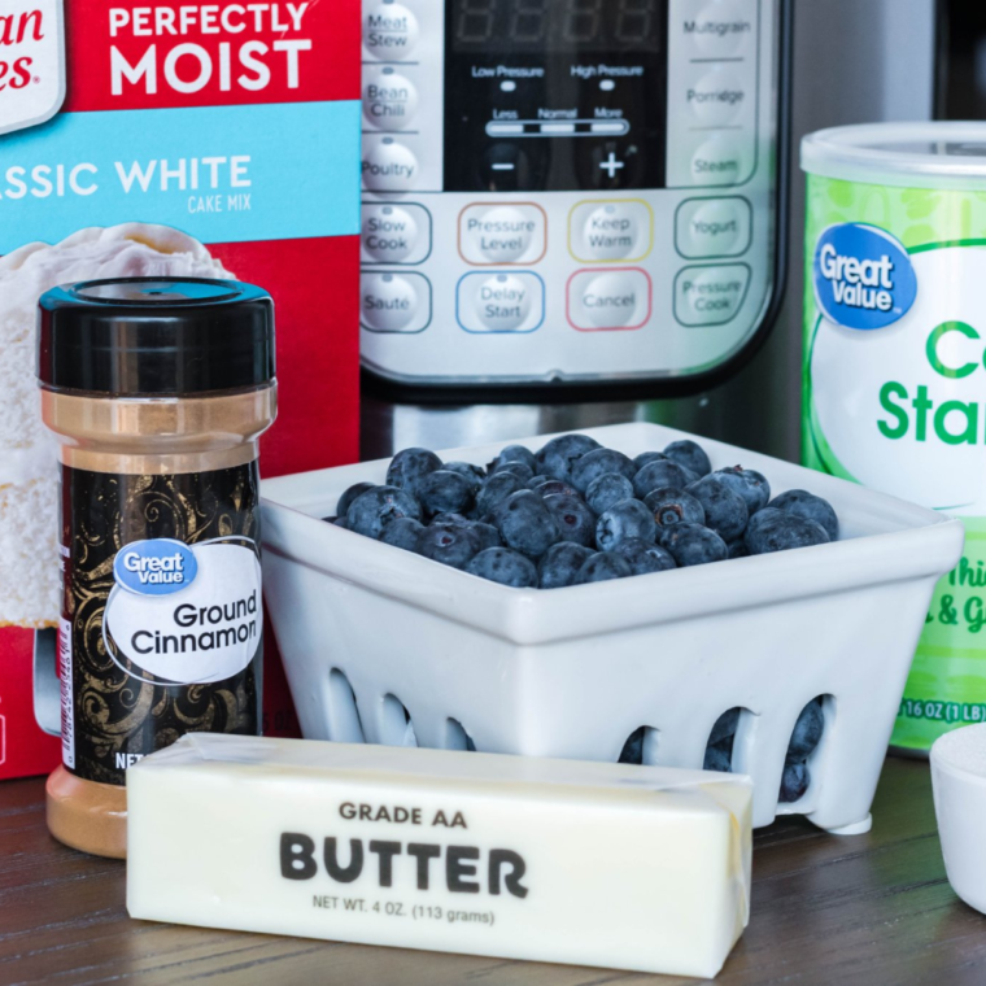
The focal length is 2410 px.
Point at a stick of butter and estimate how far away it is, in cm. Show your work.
Position in the image: (444, 853)
Edges: (127, 827), (745, 873)
Apparent size = √((745 − 127)² + (873 − 827)²) = 620 px
Real size ≈ 12.1 cm
Distance = focal length × real size ÷ apparent size = 2410 × 12.1 ÷ 620 = 47.0 cm
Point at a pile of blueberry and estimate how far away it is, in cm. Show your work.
Position in the image: (580, 513)
Edges: (339, 509), (837, 520)
Apparent size = √((837 − 339)² + (520 − 509)²) = 498 px
Real size ≈ 11.0 cm
Distance = focal length × real size ÷ apparent size = 2410 × 11.0 ÷ 498 = 53.2 cm
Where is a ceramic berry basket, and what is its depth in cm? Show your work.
Position in the image: (611, 637)
Edges: (274, 622), (912, 653)
Apparent size = √((912 − 274)² + (653 − 622)²) = 639 px
Real size ≈ 13.7 cm
Distance = focal length × real size ÷ apparent size = 2410 × 13.7 ÷ 639 = 51.7 cm
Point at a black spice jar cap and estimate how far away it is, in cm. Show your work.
Position in the image: (155, 337)
Edges: (38, 337), (271, 335)
Apparent size = √((271 − 38)² + (337 − 335)²) = 233 px
Real size ≈ 4.8 cm
Distance = focal length × real size ÷ apparent size = 2410 × 4.8 ÷ 233 = 49.6 cm
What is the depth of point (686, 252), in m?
0.634
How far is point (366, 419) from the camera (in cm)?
62.7
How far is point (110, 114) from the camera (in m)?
0.560
